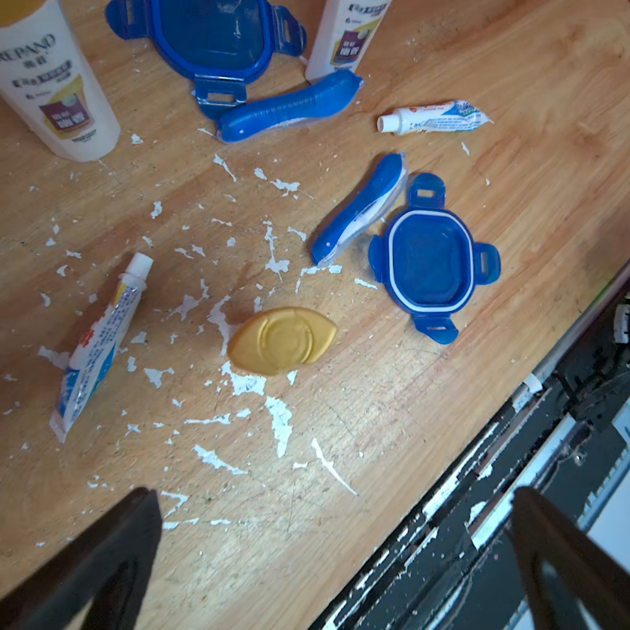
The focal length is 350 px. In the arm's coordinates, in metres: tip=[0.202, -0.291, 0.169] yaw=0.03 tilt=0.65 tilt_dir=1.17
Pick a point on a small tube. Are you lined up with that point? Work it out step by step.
Small tube: pixel (92, 359)
Spot straight below the gripper: (265, 411)
Offset right in the picture ≈ -0.098 m
Offset up in the picture ≈ 0.035 m
Picture right, in the arm's axes = (cos(yaw), sin(yaw)) = (cos(0.03), sin(0.03)) = (1.000, 0.030)
Picture up, in the arm's axes = (-sin(yaw), cos(yaw)) = (-0.030, 1.000)
Move = offset right * picture right + offset up * picture up = -0.098 * (1.000, 0.030) + 0.035 * (-0.030, 1.000) = (-0.099, 0.032) m
Target = tip + move = (0.202, -0.291) + (-0.099, 0.032) = (0.103, -0.259) m
Distance to move = sqrt((-0.099)^2 + 0.032^2) = 0.104 m
Lined up (within 0.02 m)? 0.104 >= 0.02, so no
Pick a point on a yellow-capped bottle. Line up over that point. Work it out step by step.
Yellow-capped bottle: pixel (14, 38)
Spot straight below the gripper: (265, 411)
Offset right in the picture ≈ -0.108 m
Offset up in the picture ≈ 0.148 m
Picture right, in the arm's axes = (cos(yaw), sin(yaw)) = (cos(0.03), sin(0.03)) = (1.000, 0.030)
Picture up, in the arm's axes = (-sin(yaw), cos(yaw)) = (-0.030, 1.000)
Move = offset right * picture right + offset up * picture up = -0.108 * (1.000, 0.030) + 0.148 * (-0.030, 1.000) = (-0.112, 0.145) m
Target = tip + move = (0.202, -0.291) + (-0.112, 0.145) = (0.090, -0.146) m
Distance to move = sqrt((-0.112)^2 + 0.145^2) = 0.183 m
Already lined up (within 0.02 m)? 0.183 >= 0.02, so no
